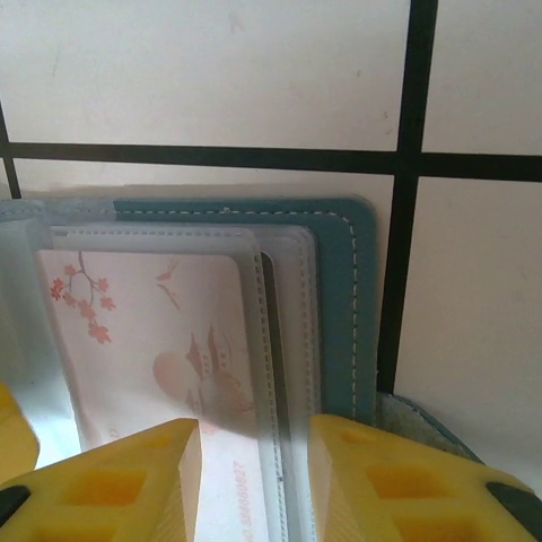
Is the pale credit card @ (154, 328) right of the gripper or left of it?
Left.
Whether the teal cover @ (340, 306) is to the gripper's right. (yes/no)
Yes.
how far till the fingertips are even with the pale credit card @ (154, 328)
Around 15 millimetres.
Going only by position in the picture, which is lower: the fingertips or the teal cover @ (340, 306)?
The fingertips.
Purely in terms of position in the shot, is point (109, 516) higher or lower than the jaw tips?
Lower.
